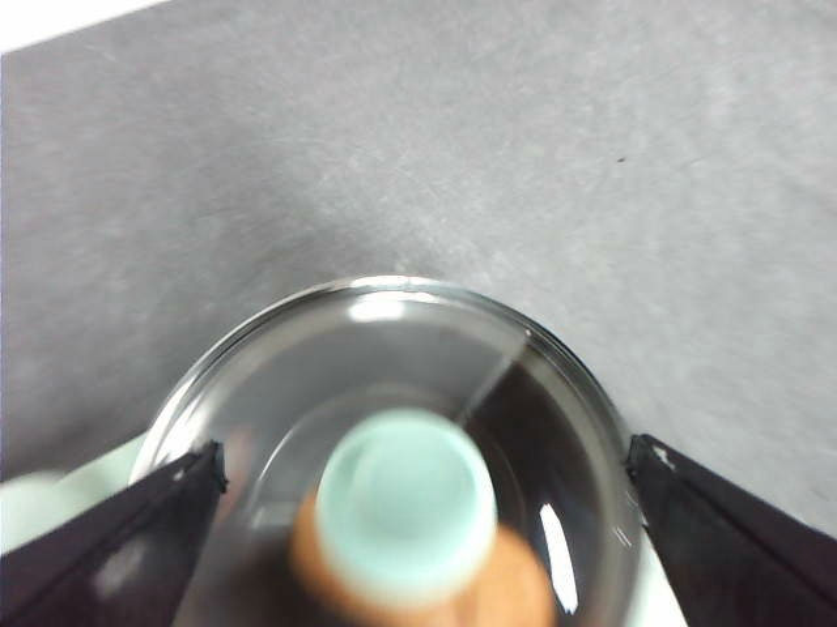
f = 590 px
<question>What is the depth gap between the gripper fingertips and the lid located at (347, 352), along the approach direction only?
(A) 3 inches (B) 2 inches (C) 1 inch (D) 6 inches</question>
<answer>A</answer>
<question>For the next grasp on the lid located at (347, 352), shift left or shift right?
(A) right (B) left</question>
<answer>B</answer>
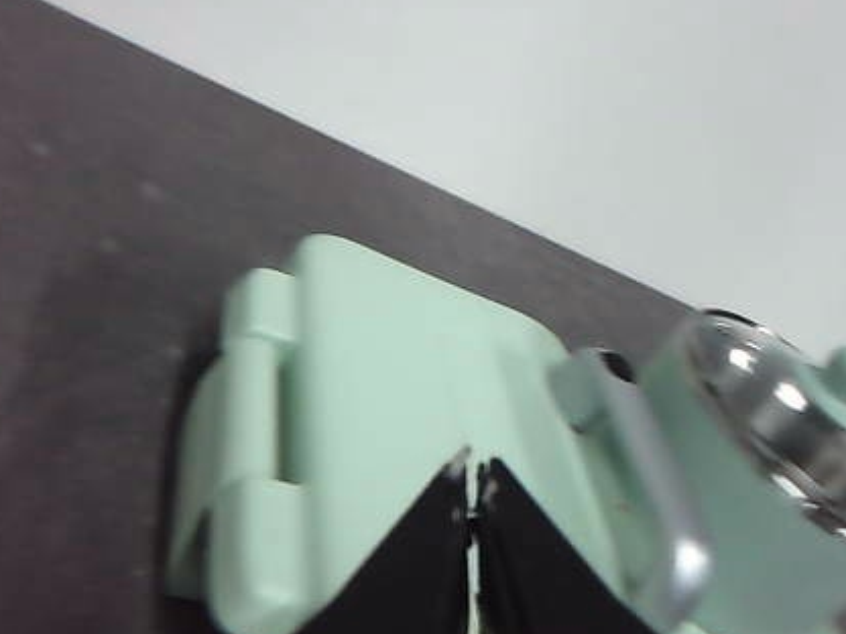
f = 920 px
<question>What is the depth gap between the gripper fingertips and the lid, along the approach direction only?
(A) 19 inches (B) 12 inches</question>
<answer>B</answer>
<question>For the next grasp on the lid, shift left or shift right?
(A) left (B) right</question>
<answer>B</answer>
